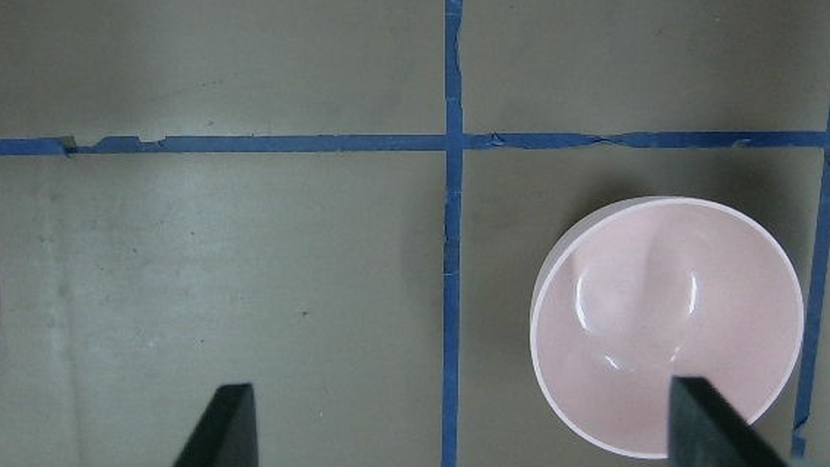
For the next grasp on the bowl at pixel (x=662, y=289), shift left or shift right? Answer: right
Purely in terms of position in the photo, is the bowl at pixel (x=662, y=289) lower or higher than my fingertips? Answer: higher
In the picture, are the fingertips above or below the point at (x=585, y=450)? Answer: above
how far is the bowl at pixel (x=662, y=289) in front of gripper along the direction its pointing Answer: 26.4 centimetres
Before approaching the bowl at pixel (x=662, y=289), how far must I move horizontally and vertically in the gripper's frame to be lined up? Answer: 14.8 centimetres to the right, 5.4 centimetres down
